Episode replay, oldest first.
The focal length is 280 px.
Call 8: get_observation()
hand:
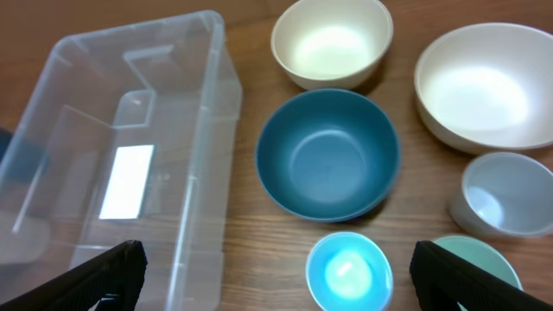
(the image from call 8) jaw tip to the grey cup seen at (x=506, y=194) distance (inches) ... 12.9
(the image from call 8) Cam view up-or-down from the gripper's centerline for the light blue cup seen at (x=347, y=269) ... down
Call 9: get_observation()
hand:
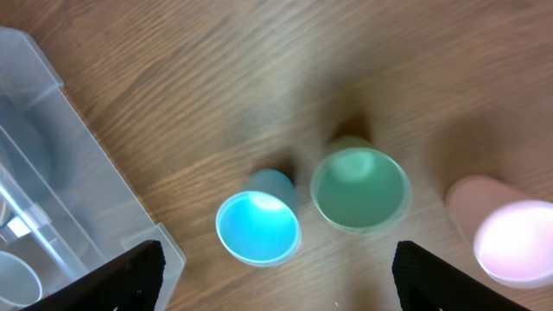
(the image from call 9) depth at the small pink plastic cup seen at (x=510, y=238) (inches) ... 9.7
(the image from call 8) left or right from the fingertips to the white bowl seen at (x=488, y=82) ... right
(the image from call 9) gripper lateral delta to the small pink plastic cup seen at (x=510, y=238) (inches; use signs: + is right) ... 8.2
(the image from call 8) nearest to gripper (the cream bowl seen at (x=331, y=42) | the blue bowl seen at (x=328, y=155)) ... blue bowl
